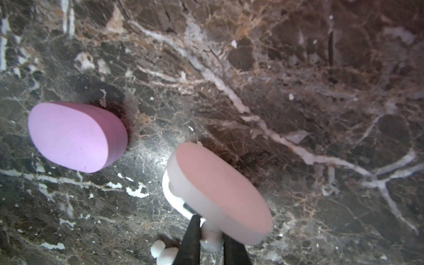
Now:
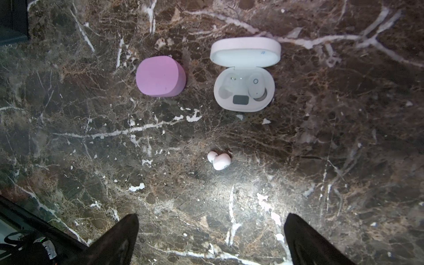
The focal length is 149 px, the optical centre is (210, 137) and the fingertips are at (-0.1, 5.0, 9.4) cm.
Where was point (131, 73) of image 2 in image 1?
[31, 92]
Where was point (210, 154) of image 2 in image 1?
[156, 245]
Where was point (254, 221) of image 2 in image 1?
out of view
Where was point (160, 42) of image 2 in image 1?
[84, 60]
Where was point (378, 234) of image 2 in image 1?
out of view
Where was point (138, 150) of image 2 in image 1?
[53, 206]
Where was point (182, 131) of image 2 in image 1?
[120, 203]
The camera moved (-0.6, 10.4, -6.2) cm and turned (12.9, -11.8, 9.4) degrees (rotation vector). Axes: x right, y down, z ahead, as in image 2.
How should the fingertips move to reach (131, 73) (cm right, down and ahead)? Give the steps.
In image 1: (31, 92)
Lens distortion: small
With the camera's turn undone = (31, 92) rotated by (-12.9, 11.8, -9.4) degrees = (93, 153)
Shift in y = 153 - 73 = 80 px
Pixels from centre = 153 - 137 = 16 px
Depth = (focal length × move down - pixels from centre × move ahead) / shift = (149 × 10.4 - 16 × (-6.2)) / 80 = (1549.6 - (-99.2)) / 80 = 1648.8 / 80 = 20.6 cm
Right of the camera ≈ -10.9 cm
Down from the camera ≈ -8.3 cm
From the fingertips = (right, down, depth) - fingertips = (-10.9, -8.3, 20.6) - (-0.1, 5.0, 9.4) = (-10.8, -13.3, 11.2) cm
Is that point where the fingertips would close? no
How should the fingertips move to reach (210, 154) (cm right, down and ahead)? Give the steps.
In image 1: (156, 245)
Lens distortion: small
With the camera's turn undone = (156, 245) rotated by (-12.9, 11.8, -9.4) degrees = (205, 307)
Shift in y = 307 - 154 = 153 px
Pixels from centre = 307 - 137 = 170 px
Depth = (focal length × move down - pixels from centre × move ahead) / shift = (149 × 10.4 - 170 × (-6.2)) / 153 = (1549.6 - (-1054)) / 153 = 2603.6 / 153 = 17.0 cm
Right of the camera ≈ 0.1 cm
Down from the camera ≈ 1.8 cm
From the fingertips = (right, down, depth) - fingertips = (0.1, 1.8, 17.0) - (-0.1, 5.0, 9.4) = (0.2, -3.2, 7.6) cm
Is that point where the fingertips would close? no
